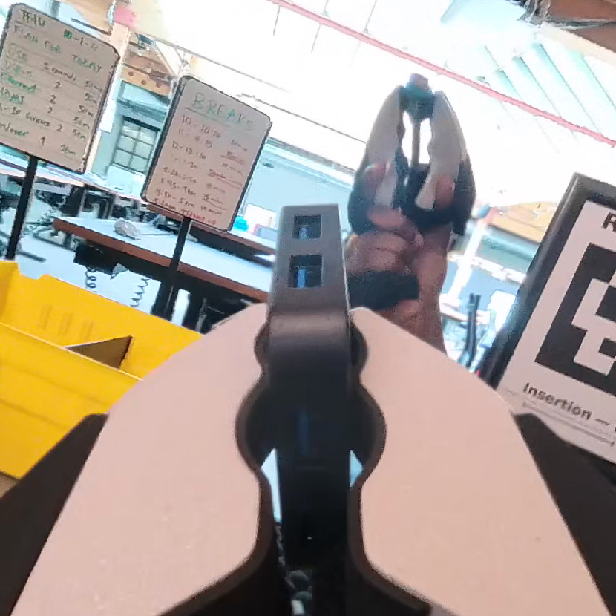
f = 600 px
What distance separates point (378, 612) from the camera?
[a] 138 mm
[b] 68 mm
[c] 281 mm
b
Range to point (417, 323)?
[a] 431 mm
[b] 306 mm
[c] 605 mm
a
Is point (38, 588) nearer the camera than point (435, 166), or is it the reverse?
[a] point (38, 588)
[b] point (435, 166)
a
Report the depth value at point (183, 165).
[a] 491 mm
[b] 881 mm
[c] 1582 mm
c
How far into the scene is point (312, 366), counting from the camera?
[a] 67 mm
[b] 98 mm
b
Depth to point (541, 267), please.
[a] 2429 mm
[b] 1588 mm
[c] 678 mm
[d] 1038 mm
c
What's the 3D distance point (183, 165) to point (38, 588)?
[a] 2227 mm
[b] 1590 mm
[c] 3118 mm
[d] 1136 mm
b
